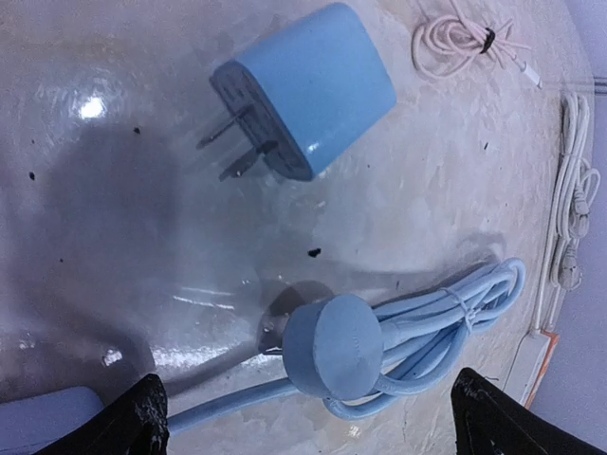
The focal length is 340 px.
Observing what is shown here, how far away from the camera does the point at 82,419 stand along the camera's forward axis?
0.07 meters

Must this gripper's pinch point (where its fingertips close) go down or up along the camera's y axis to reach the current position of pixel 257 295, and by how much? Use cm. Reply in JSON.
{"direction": "up", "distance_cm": 2.6}

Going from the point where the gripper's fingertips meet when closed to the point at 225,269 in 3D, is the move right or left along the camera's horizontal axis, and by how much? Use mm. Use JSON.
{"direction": "left", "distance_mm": 28}

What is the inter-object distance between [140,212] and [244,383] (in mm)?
79

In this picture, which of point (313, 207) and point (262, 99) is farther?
point (313, 207)

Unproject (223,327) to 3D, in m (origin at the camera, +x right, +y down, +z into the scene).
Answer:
(-0.029, 0.036, 0.114)

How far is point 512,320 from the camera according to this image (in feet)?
0.98

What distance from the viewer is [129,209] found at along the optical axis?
8.9 centimetres

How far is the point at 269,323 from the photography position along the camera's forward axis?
0.12m

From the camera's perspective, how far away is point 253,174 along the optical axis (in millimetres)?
109

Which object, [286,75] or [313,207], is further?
[313,207]

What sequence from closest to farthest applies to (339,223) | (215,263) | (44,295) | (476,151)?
(44,295) < (215,263) < (339,223) < (476,151)

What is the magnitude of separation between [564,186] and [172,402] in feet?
1.33

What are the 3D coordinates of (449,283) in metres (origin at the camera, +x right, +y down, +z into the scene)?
(0.090, 0.035, 0.195)

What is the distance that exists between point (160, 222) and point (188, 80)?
0.04m

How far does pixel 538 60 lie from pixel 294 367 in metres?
0.33

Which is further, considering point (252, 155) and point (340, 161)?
point (340, 161)

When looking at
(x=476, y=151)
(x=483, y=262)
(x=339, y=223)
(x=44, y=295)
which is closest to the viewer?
(x=44, y=295)

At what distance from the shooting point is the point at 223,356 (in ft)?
0.38

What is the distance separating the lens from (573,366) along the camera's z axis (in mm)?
486

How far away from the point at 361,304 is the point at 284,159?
2.21 inches

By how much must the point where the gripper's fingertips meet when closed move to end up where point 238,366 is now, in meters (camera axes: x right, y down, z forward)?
(-0.027, 0.003, 0.027)

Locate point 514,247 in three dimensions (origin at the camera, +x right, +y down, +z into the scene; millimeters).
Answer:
(183, 17, 253)

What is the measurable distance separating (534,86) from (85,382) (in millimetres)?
364

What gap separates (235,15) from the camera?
9.3 cm

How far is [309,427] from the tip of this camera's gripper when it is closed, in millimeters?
79

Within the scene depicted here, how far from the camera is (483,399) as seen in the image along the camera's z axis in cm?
7.4
